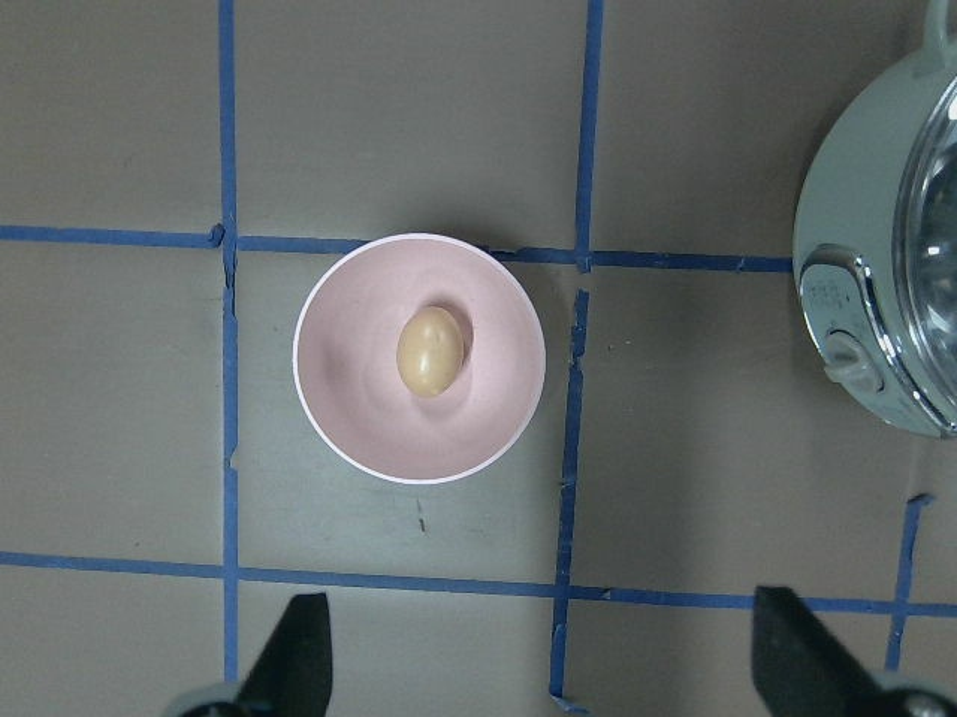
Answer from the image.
On screen, relative to the lid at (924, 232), is the egg up or down?

down

In the image, should the pink bowl at (394, 433) move up or down to reach the lid?

up

quick check: gripper to the left of the lid?

yep

The gripper should back off from the egg; which way should it move sideways?

right

